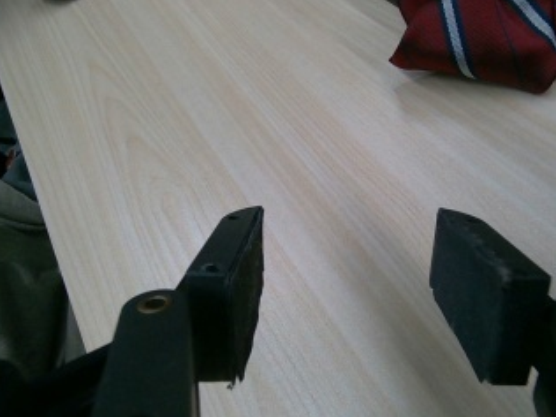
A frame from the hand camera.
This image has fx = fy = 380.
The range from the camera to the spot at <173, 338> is 0.06 meters.
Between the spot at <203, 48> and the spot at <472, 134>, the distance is 0.17 meters.
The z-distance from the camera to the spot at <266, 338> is 0.16 meters.
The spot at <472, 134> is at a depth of 0.16 meters.
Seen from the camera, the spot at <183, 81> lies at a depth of 0.24 meters.
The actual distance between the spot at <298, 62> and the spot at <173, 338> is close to 0.18 meters.
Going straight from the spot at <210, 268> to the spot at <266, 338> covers 0.09 meters.
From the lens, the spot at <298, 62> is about 0.21 meters away.
